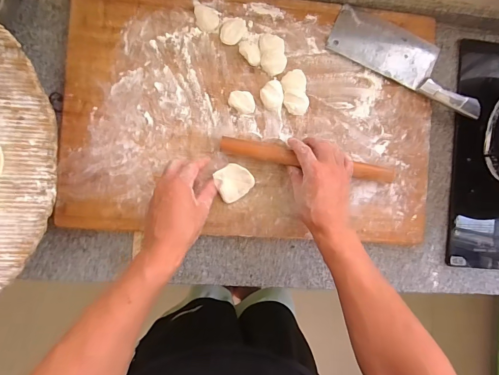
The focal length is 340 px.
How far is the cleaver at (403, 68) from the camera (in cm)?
56.8
